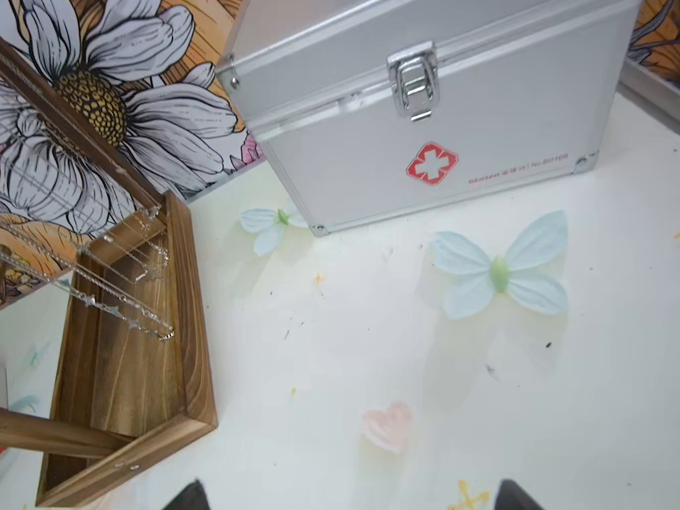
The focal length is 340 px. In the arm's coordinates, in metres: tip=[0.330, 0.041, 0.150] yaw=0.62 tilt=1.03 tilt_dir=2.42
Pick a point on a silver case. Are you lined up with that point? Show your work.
Silver case: at (531, 49)
Where the gripper would land if lowered vertically: (433, 504)
Gap right in the picture ≈ 0.101 m
Gap up in the picture ≈ 0.224 m
Picture right, in the arm's axes = (cos(yaw), sin(yaw)) = (cos(0.62), sin(0.62)) = (0.814, 0.581)
Picture up, in the arm's axes = (-sin(yaw), cos(yaw)) = (-0.581, 0.814)
Move = gap right × picture right + gap up × picture up = 0.101 × (0.814, 0.581) + 0.224 × (-0.581, 0.814) = (-0.048, 0.241) m
New position = tip + move = (0.330, 0.041) + (-0.048, 0.241) = (0.282, 0.282) m
Distance to move = √((-0.048)² + 0.241²) = 0.246 m
Lined up (within 0.02 m)? 0.246 ≥ 0.02, so no
